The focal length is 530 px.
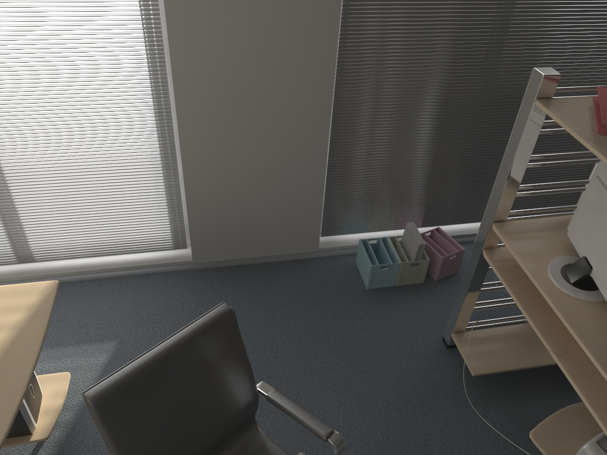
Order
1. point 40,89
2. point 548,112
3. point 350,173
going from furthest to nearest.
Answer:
point 350,173
point 40,89
point 548,112

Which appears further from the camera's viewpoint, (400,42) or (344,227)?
(344,227)

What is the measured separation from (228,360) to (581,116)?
1472mm

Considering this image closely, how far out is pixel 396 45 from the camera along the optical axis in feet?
8.84

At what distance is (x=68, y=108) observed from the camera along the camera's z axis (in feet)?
8.39

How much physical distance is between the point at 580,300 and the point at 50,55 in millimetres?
2465

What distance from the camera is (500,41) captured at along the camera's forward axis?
2802 mm

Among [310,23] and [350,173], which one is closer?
[310,23]

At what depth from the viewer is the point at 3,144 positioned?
261 cm

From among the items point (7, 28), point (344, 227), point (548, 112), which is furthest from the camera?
point (344, 227)

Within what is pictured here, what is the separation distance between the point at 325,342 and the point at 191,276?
3.06 feet

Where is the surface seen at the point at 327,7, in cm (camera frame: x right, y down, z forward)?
(11, -102, 244)

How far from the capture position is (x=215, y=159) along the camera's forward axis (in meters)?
2.82

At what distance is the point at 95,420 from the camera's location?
1.42 metres

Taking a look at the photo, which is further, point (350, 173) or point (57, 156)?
point (350, 173)

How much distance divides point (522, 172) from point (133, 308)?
2153 mm

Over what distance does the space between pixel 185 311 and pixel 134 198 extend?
0.70 metres

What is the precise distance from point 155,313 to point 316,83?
1545 mm

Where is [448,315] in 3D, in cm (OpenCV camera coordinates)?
(85, 51, 307)

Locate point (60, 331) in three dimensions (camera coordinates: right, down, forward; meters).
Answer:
(-1.31, 0.56, 2.83)

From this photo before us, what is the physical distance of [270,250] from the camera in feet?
10.9

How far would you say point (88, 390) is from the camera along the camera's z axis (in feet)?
4.57

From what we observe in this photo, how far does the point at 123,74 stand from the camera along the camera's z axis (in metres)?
2.51
